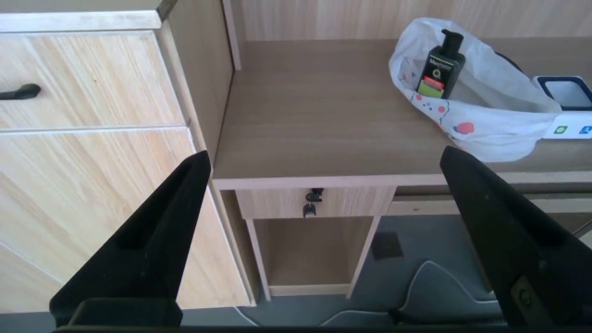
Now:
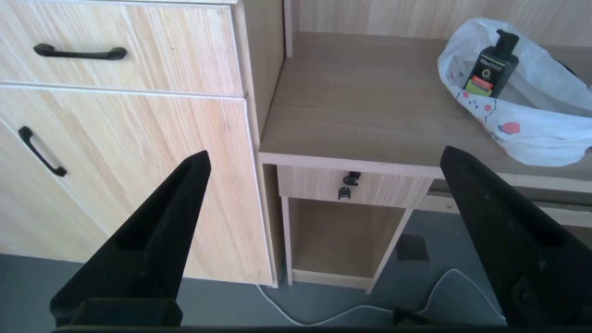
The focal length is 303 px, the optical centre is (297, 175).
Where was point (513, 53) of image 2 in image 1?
[460, 51]
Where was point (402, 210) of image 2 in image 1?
[371, 217]
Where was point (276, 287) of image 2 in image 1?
[254, 305]
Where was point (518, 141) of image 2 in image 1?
[474, 139]
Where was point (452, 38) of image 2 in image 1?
[401, 39]
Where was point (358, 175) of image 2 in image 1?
[321, 191]
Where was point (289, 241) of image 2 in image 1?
[260, 261]
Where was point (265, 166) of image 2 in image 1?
[222, 192]
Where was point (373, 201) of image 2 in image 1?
[339, 213]
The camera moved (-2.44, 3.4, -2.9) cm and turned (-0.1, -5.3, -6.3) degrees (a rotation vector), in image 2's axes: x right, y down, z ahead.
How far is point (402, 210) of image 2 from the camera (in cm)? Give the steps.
Same point in image 1: (371, 217)
Lens distortion: small
Corrected for the turn = (371, 217) rotated by (0.1, 5.3, 6.3) degrees = (396, 227)
Shift in y = 227 - 210 = 17 px
Pixels from centre = 227 - 175 = 52 px
Depth = (focal length * move down - pixels from centre * move ahead) / shift = (303 * 3.4 - 52 * (-2.9)) / 17 = (1030.2 - (-150.8)) / 17 = 1181 / 17 = 69.5 cm
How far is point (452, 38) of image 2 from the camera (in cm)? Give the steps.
Same point in image 1: (401, 39)
Lens distortion: small
Corrected for the turn = (401, 39) rotated by (0.1, 5.3, 6.3) degrees = (449, 47)
Shift in y = 47 - 38 = 9 px, too small to triangulate
Estimated depth: about 65.0 cm
